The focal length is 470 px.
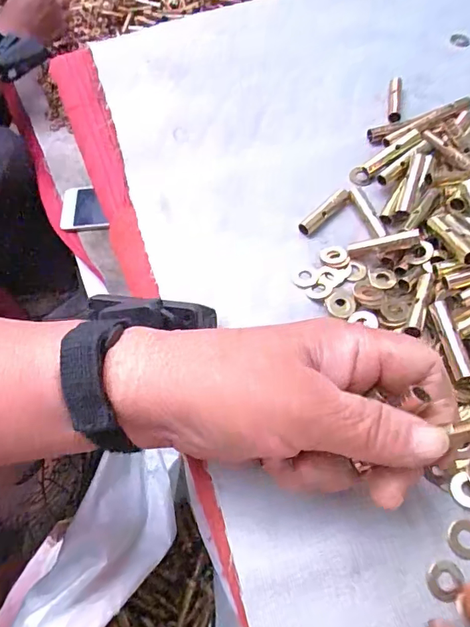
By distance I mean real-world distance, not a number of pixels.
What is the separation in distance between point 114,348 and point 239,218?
16.5 centimetres

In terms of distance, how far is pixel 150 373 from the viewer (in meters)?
0.190

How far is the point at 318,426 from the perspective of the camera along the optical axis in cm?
17.3

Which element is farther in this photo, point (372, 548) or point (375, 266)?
point (375, 266)

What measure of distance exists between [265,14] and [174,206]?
24.0 cm

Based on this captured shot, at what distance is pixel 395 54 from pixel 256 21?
12.8 cm

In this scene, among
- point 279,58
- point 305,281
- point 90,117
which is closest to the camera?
point 305,281

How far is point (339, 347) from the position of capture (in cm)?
19.1

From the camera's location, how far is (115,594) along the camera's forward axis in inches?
13.51

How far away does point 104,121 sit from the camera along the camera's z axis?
1.205 ft

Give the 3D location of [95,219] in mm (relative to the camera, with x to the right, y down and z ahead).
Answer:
(-176, -118, 592)

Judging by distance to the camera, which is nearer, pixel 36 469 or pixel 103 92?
pixel 36 469

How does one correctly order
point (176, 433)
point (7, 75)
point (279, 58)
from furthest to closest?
1. point (7, 75)
2. point (279, 58)
3. point (176, 433)

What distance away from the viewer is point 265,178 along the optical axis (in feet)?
1.152

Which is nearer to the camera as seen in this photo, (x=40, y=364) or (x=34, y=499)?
(x=40, y=364)

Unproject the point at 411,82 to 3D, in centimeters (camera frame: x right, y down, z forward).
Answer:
(14.6, -19.2, 39.0)

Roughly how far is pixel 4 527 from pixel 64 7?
78.6 cm

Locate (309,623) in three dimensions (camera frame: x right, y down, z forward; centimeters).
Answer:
(3.3, 13.7, 20.7)

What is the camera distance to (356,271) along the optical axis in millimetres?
297

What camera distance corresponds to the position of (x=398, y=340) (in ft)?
0.655

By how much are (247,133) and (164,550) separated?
354 mm

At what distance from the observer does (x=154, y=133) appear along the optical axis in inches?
14.07

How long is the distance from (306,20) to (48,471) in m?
0.440
